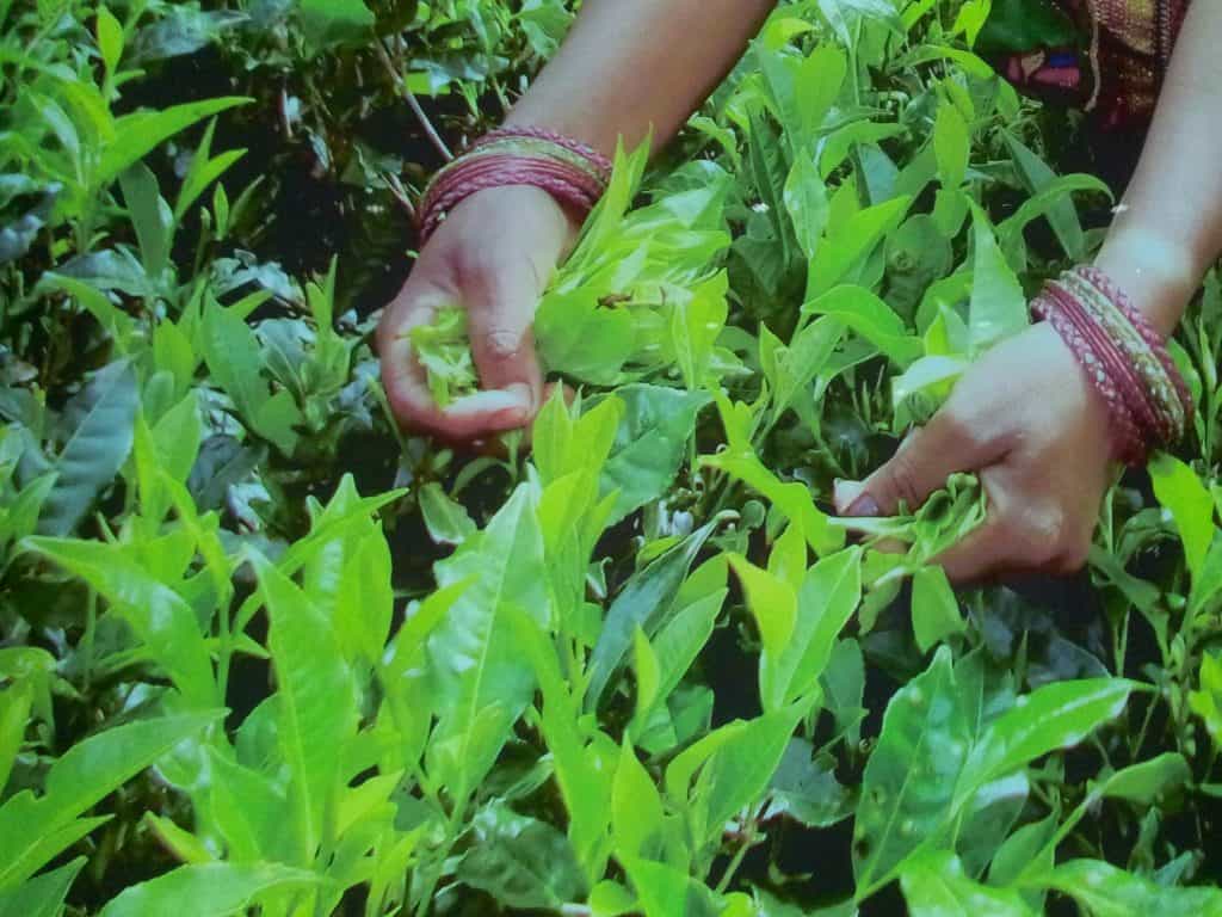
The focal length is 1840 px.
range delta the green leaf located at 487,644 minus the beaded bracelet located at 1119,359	-0.16 m
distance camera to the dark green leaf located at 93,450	0.58 m
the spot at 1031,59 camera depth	0.94 m
